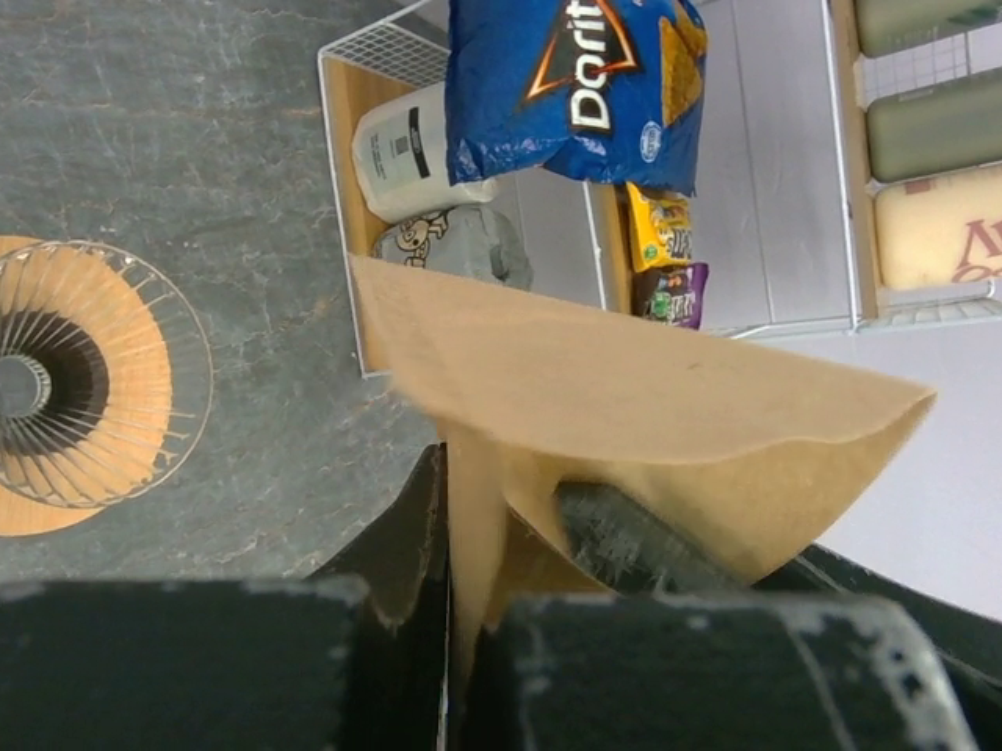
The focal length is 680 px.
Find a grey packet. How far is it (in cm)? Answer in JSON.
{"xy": [461, 241], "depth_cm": 58.0}
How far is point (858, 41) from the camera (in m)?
0.480
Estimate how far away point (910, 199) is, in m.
0.464
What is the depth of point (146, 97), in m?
0.476
